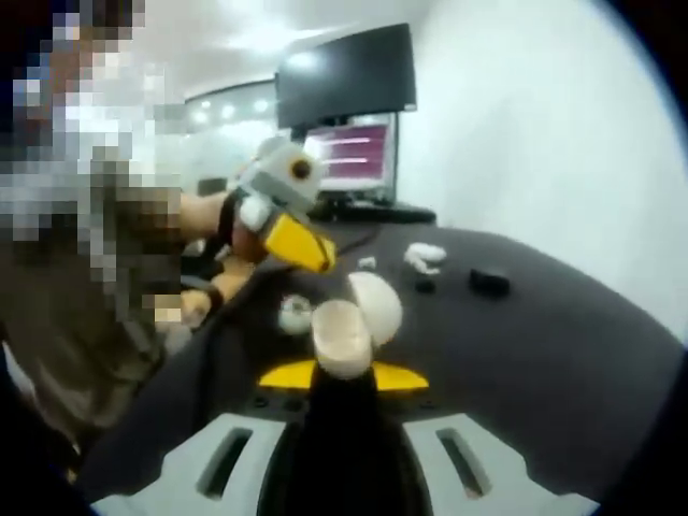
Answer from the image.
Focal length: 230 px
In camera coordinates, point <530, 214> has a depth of 22 in.
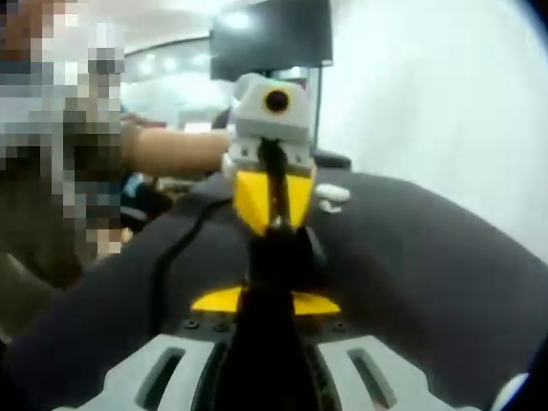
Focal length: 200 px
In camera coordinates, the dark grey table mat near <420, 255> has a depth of 7 in.
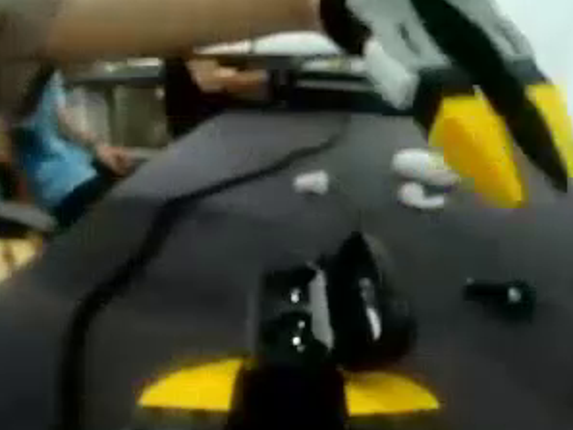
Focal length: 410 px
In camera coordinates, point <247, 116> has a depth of 26 in.
